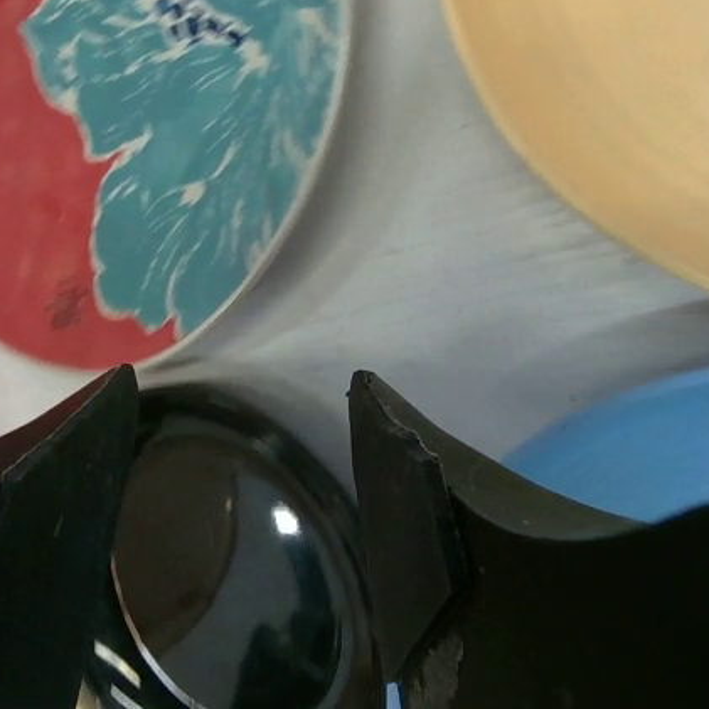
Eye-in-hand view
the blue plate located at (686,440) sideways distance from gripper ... Right by 10.0 cm
